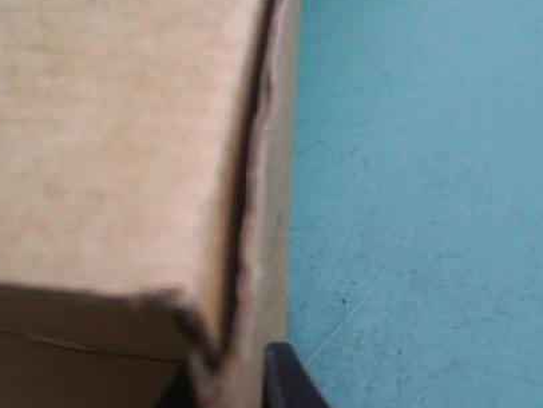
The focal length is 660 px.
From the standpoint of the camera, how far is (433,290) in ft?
0.964

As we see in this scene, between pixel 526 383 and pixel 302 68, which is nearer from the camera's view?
pixel 526 383

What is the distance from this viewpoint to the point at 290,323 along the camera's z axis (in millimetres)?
290

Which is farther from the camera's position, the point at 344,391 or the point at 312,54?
the point at 312,54

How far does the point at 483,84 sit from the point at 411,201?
0.076m

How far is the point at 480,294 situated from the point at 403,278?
33 mm

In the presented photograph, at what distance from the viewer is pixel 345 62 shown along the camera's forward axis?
35.0cm

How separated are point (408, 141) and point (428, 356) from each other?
10.5cm

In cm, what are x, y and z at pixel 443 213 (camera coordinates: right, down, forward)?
(7.9, 0.4, 31.0)

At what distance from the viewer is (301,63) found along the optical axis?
351 millimetres

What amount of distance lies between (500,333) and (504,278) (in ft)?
0.081

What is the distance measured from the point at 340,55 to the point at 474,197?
4.03 inches

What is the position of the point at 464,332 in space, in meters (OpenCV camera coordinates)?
(0.082, 0.054, 0.285)

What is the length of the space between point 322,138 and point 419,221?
0.206ft

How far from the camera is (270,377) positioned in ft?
0.337

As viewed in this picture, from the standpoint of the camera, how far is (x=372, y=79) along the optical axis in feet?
1.133

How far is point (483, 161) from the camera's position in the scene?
1.054ft

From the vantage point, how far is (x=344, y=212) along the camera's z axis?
0.313 metres

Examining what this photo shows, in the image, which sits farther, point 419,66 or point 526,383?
point 419,66

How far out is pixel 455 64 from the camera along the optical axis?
34.6 centimetres

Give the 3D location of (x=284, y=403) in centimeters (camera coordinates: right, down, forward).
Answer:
(0.2, 2.9, 9.5)
